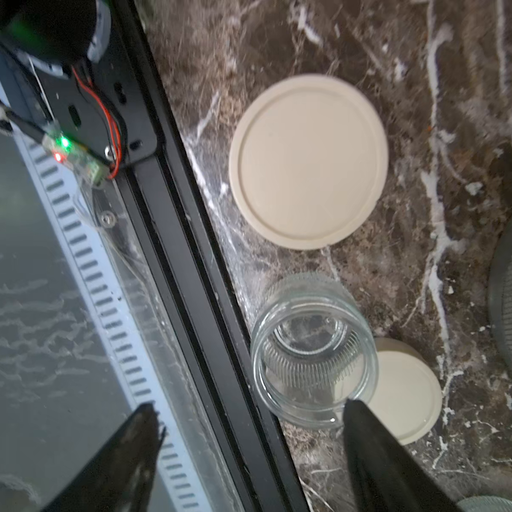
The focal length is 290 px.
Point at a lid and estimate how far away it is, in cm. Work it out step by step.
Location: (309, 146)
Edges: (232, 140), (383, 183)
Apparent size = √((383 − 232)² + (183 − 140)²) = 157 px
Real size ≈ 7.7 cm
Depth = focal length × real size / apparent size = 290 × 7.7 / 157 = 14.2 cm
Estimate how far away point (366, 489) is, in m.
0.080
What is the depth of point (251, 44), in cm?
20.2
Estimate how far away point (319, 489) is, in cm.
26.6
